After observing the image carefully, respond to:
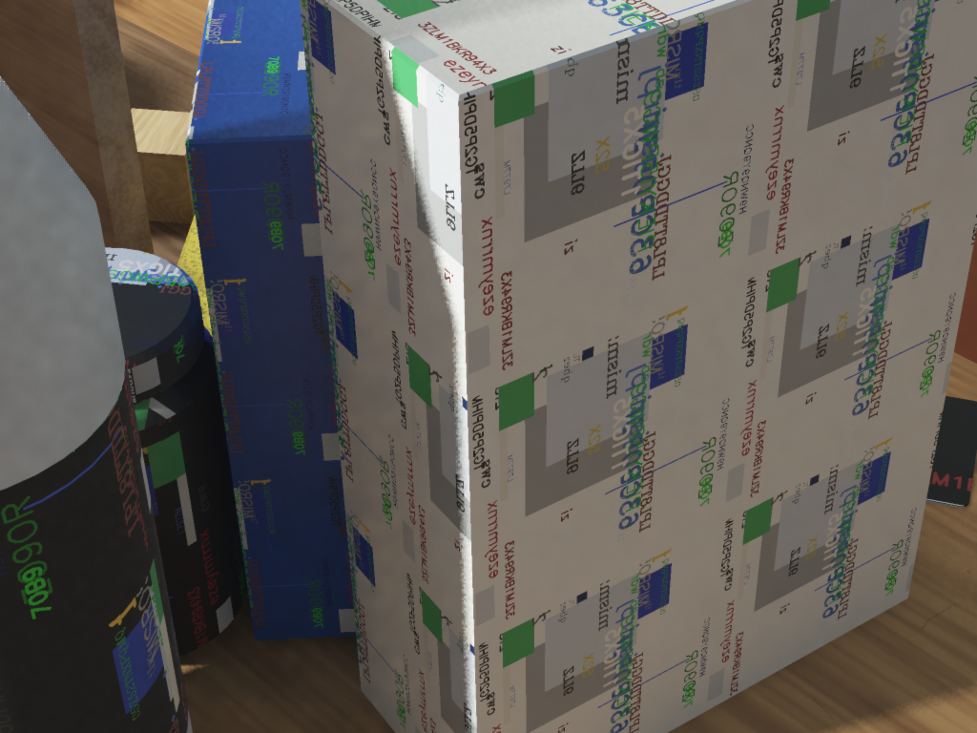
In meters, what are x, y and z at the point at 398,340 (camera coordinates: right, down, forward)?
(-0.020, -0.006, 0.387)

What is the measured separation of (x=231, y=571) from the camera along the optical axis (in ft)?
1.645

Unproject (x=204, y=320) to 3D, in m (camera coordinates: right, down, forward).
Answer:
(-0.093, -0.015, 0.582)

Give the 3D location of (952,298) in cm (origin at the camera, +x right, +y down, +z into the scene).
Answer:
(11.9, -1.7, 45.3)

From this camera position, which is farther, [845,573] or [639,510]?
[845,573]

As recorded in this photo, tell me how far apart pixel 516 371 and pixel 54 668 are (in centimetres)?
11.7

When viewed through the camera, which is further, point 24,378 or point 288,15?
point 288,15

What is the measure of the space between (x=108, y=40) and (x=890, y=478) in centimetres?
27.7

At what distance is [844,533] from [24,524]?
0.231 meters

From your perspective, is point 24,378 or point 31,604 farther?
point 31,604

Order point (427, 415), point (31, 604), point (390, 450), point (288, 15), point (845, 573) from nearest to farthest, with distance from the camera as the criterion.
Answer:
point (31, 604), point (427, 415), point (390, 450), point (288, 15), point (845, 573)

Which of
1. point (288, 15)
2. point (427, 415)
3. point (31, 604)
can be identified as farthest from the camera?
point (288, 15)

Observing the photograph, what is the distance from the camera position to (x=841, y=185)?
40.2 centimetres

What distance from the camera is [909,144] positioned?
1.341ft

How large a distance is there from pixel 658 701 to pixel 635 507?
78 millimetres

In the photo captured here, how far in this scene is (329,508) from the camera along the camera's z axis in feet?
1.575

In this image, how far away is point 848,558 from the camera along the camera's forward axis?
1.614ft

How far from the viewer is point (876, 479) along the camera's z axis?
478 millimetres

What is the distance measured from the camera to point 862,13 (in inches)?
14.79

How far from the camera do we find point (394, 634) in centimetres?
45.8

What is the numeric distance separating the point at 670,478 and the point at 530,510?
4.2cm

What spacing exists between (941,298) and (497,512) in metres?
0.136

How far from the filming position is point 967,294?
174.7 cm
